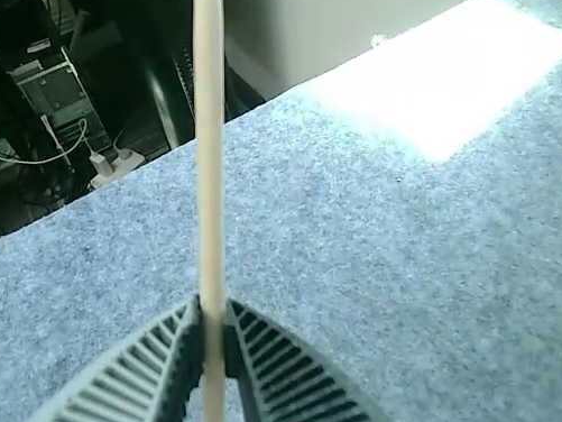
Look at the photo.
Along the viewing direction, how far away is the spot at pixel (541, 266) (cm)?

Close to 26.7 cm.

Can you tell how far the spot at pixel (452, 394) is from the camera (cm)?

23.3 cm.

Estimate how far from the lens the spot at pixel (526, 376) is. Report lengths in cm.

Looks like 23.5 cm.

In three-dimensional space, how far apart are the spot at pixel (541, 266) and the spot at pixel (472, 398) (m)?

0.080 m or so.

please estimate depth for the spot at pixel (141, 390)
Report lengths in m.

About 0.090 m.

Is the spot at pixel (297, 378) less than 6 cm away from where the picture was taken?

No.

